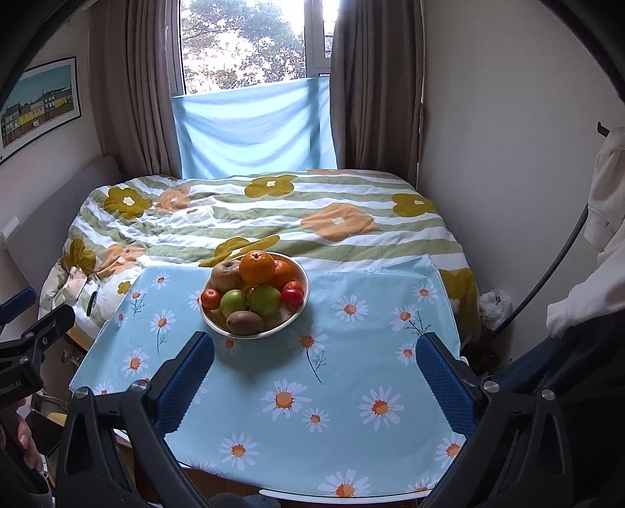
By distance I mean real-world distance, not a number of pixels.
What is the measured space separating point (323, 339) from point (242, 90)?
158.8cm

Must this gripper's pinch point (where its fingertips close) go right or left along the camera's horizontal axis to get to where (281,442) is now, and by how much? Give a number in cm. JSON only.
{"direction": "left", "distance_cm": 4.4}

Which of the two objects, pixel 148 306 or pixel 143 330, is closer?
pixel 143 330

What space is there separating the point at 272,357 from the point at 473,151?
3.533 feet

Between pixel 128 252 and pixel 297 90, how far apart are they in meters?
1.355

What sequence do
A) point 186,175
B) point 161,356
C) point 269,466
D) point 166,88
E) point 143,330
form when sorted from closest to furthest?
point 269,466, point 161,356, point 143,330, point 166,88, point 186,175

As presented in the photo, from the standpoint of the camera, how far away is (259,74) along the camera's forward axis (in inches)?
45.61

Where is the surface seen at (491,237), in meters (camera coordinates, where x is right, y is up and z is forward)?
(0.711, 0.117, 0.761)

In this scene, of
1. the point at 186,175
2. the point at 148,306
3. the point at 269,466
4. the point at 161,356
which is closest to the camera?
the point at 269,466

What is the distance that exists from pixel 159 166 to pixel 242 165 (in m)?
0.629

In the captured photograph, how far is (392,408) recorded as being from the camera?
0.914 feet

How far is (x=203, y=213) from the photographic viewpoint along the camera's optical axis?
3.391 ft

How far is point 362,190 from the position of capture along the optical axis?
114.0cm

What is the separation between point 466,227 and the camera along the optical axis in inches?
36.73

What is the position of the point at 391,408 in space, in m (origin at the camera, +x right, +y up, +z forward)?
(0.108, -0.196, 0.280)

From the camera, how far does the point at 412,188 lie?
1183 millimetres

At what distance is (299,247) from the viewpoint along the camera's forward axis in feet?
2.660

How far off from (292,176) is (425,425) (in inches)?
48.90

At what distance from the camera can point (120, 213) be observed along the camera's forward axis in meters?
0.960

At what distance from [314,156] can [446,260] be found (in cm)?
120.7

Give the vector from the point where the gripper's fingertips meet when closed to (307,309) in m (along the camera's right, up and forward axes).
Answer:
(-0.012, -0.038, 0.288)

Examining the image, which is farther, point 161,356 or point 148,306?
point 148,306

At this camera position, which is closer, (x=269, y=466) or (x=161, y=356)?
(x=269, y=466)

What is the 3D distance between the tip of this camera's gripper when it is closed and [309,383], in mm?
229

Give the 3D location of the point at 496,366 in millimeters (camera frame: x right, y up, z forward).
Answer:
(696, -379, 657)

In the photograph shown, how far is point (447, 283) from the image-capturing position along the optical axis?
0.651 meters

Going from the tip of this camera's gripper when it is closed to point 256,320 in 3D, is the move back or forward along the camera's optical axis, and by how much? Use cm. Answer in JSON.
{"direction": "forward", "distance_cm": 21.6}
